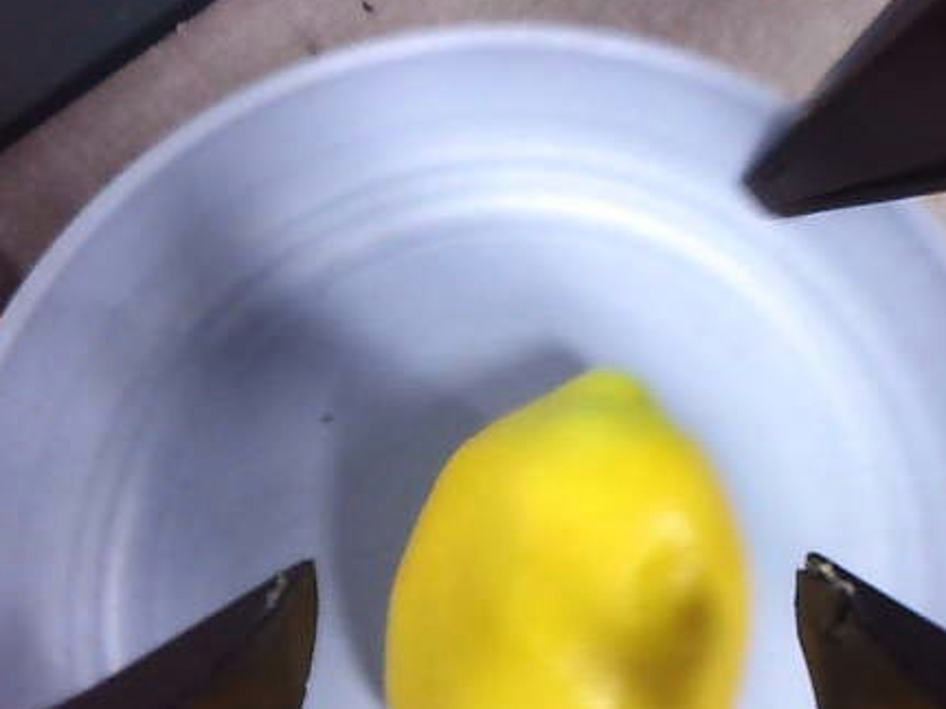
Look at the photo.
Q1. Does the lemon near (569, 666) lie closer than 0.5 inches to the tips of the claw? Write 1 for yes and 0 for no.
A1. 0

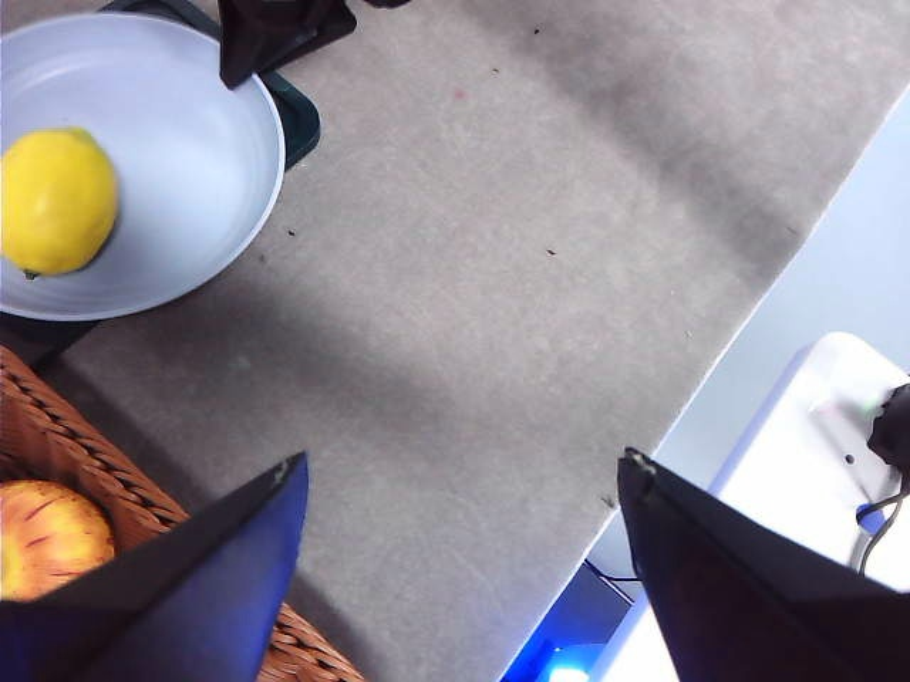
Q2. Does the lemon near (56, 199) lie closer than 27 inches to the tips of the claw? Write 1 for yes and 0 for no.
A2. 1

